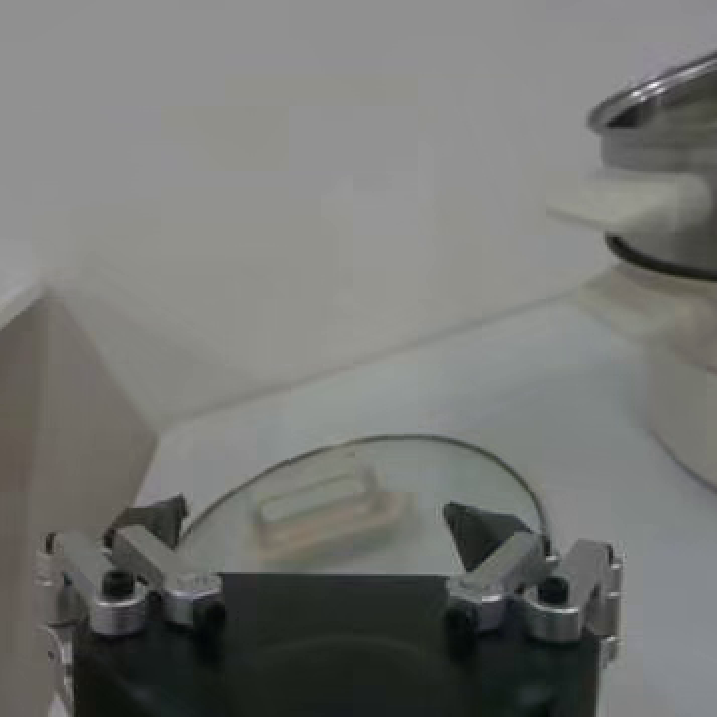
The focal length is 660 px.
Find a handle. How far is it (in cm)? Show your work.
Pixel: (625, 201)
Opposite edges: (549, 201), (711, 201)
Span in pixels = 711 − 549 = 162 px
True span ≈ 8.0 cm
Depth = focal length × true span / span in pixels = 660 × 8.0 / 162 = 32.6 cm
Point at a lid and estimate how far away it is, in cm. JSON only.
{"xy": [336, 513], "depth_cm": 43.0}
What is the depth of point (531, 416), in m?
0.524
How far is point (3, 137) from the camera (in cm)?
66.1
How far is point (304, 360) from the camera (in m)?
0.734
